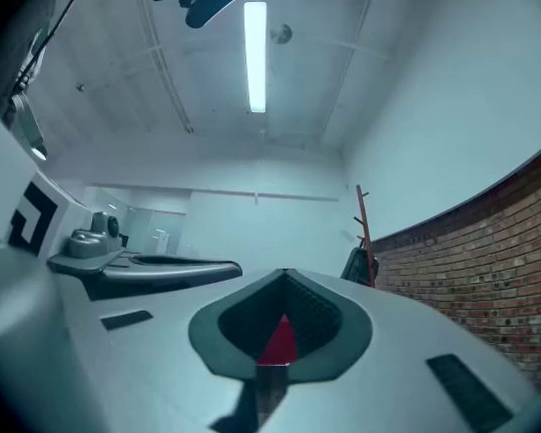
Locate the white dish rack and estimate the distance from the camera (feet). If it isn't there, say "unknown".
unknown
Point to a coat rack. If it isn't there, say "unknown".
[366, 231]
How far from the camera would you say pixel [246, 109] is, in feet? Reply in plain English.
The camera is 6.9ft from pixel [246, 109].
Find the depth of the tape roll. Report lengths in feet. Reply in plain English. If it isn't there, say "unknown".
unknown
Between pixel [214, 226] and pixel [170, 151], which is further from where the shot was taken? Reply in plain English.
Looks like pixel [170, 151].
